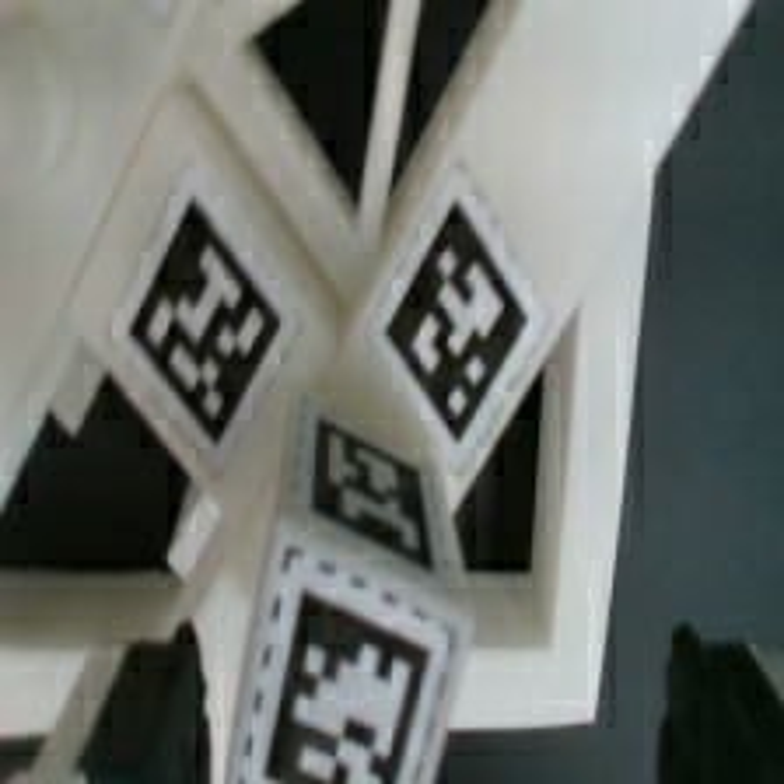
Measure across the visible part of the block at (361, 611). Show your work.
Real span ≈ 2.9 cm
Edges: (265, 591), (467, 634)
Apparent span = √((467 - 265)² + (634 - 591)²) = 207 px
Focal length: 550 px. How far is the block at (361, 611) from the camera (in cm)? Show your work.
Depth = focal length · real span / apparent span = 550 · 2.9 / 207 = 7.7 cm
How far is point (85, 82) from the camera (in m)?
0.09
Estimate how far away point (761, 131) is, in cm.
20.3
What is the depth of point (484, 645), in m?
0.20
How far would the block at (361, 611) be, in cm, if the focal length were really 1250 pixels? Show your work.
Depth = focal length · real span / apparent span = 1250 · 2.9 / 207 = 17.5 cm
